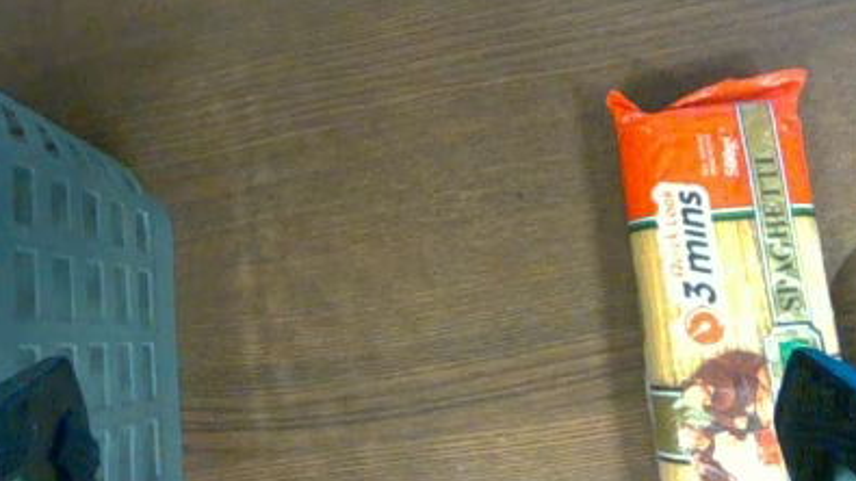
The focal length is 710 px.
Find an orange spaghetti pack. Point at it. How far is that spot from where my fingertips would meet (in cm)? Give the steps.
Where the fingertips would meet: at (428, 393), depth ~ 9.5 cm
Orange spaghetti pack: at (716, 165), depth ~ 32.6 cm
Forward = object depth - fingertip depth = 32.6 - 9.5 = 23.1 cm
Right of the fingertips ~ 13.2 cm
Down from the fingertips ~ -2.4 cm
Total distance = sqrt(forward**2 + right**2 + down**2) = sqrt(23.1**2 + 13.2**2 + (-2.4)**2) = 26.7 cm
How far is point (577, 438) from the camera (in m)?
0.344
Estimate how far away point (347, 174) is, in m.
0.402
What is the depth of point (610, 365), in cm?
34.9
